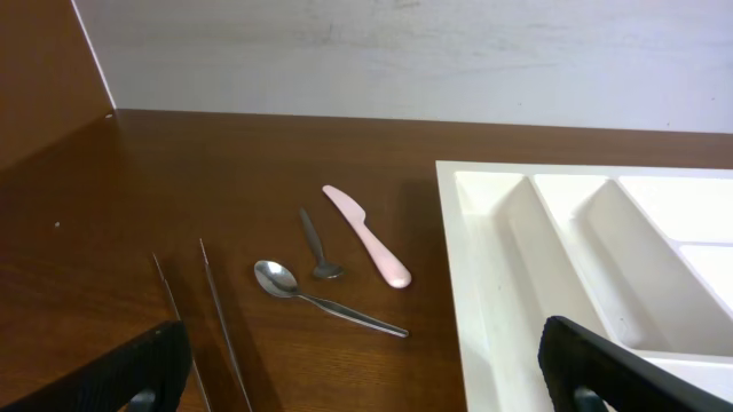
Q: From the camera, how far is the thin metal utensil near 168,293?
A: Approx. 31.8 centimetres
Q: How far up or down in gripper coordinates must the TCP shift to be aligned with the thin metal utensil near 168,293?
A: Down: 13.5 centimetres
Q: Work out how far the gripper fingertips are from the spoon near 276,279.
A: Approx. 24.8 centimetres
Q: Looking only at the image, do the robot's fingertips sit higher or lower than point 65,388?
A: Higher
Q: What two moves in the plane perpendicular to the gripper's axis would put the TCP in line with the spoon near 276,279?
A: Left: 8.1 centimetres / down: 13.0 centimetres
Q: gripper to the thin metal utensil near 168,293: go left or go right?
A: Left
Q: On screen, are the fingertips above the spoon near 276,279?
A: No
